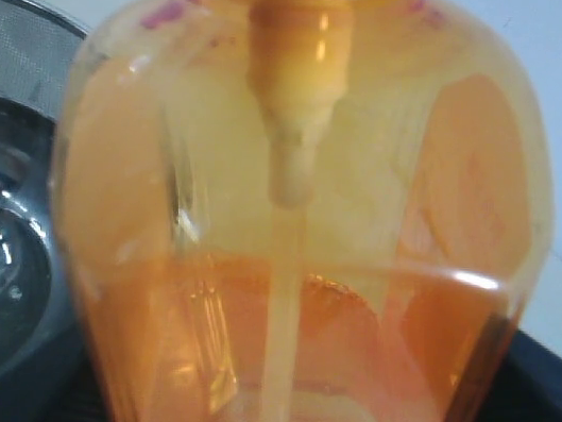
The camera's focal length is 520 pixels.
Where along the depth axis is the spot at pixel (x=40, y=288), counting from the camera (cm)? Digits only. 23.0
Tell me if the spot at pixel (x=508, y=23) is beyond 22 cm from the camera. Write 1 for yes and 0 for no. 1
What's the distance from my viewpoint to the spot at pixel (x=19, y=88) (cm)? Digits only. 25.1
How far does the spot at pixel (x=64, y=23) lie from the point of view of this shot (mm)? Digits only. 280
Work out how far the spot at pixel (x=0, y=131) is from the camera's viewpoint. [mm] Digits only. 234
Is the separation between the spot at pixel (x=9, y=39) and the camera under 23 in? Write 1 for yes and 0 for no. 1
